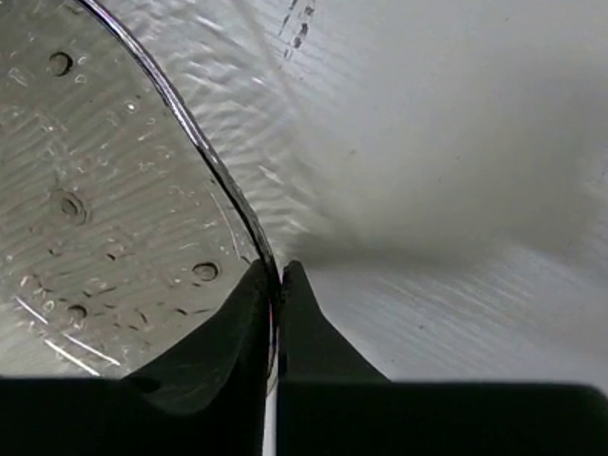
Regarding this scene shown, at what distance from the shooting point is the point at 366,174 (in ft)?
0.437

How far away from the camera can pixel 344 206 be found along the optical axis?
0.140 m

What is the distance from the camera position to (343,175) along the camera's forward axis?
136 mm

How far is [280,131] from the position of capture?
0.135 metres

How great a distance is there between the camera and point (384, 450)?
0.106ft

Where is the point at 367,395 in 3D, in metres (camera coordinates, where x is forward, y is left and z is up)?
(0.034, -0.004, -0.009)

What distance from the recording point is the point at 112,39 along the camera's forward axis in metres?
0.137

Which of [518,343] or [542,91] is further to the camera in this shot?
[518,343]

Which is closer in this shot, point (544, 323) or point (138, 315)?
point (544, 323)

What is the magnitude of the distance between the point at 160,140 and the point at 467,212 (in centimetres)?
7.4

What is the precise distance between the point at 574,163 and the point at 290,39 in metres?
0.061

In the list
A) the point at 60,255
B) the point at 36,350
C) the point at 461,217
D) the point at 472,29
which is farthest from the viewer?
the point at 36,350

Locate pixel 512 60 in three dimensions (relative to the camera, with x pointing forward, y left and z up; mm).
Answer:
(109, -38, 31)

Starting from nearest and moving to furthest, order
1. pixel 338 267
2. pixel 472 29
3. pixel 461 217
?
pixel 472 29
pixel 461 217
pixel 338 267

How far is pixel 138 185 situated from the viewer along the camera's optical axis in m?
0.152

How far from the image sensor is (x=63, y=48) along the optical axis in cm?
14.0

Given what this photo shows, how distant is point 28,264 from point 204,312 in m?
0.057

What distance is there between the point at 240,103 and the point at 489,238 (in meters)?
0.062

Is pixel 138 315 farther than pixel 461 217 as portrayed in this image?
Yes

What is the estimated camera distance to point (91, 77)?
0.142 m

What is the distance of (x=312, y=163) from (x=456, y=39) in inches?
1.68

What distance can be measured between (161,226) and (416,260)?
66mm

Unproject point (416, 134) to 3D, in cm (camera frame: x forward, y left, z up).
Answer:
(12.3, -2.3, 1.9)
